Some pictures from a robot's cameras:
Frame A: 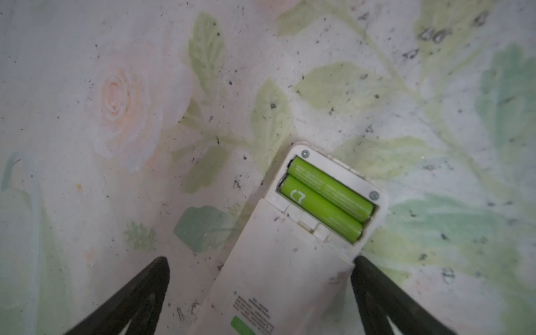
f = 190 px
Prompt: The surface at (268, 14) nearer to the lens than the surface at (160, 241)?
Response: Yes.

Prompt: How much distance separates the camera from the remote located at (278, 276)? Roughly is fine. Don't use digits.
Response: Ten centimetres.

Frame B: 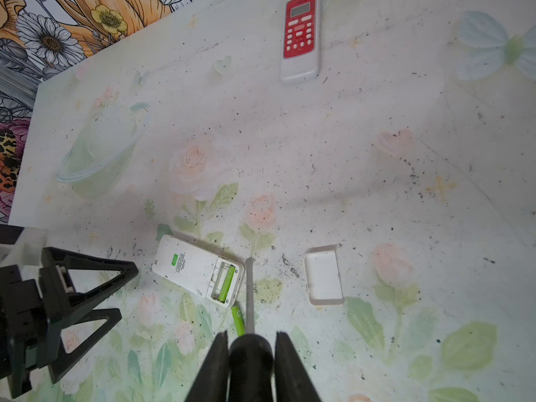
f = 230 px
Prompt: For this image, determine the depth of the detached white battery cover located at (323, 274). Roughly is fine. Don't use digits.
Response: Twenty-six centimetres.

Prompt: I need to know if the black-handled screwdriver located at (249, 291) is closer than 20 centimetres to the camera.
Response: No.

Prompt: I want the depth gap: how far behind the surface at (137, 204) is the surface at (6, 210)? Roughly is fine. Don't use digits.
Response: Fifteen centimetres.

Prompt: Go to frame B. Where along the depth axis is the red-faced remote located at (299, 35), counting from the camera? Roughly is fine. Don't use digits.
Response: Thirty-four centimetres.

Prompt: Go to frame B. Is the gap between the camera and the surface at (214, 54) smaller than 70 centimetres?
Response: Yes.

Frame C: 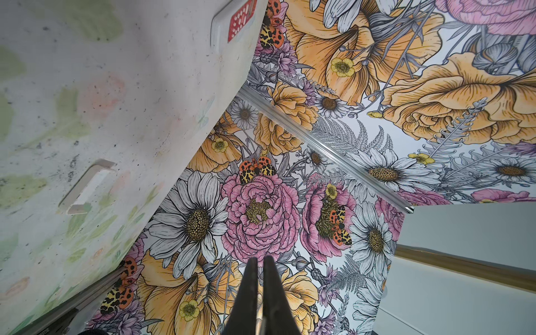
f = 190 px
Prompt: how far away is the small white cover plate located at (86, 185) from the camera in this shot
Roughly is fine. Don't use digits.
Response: Twenty-one centimetres.

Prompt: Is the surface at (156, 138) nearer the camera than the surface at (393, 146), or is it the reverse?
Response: The surface at (156, 138).

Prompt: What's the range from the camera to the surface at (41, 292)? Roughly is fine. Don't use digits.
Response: Twenty-five centimetres.

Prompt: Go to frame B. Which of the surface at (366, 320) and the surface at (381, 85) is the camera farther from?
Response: The surface at (381, 85).

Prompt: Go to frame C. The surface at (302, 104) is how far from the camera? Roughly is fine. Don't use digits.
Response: Seventy-one centimetres.

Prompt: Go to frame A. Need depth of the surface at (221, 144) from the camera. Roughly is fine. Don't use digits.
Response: Thirteen centimetres.

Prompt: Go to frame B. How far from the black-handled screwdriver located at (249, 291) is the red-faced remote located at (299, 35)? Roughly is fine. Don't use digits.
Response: Thirty-three centimetres.

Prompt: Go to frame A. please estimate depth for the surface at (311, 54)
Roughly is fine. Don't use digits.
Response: Eleven centimetres.

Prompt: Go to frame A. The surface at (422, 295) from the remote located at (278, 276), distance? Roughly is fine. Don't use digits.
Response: Seven centimetres.

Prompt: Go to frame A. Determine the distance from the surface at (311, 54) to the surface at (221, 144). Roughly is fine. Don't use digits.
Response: Eight centimetres.

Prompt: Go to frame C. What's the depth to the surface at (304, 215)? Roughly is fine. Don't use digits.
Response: Seventy-nine centimetres.

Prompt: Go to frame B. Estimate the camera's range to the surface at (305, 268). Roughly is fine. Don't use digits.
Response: Twenty-seven centimetres.

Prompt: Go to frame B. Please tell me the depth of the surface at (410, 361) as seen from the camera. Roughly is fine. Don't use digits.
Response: Twenty-two centimetres.

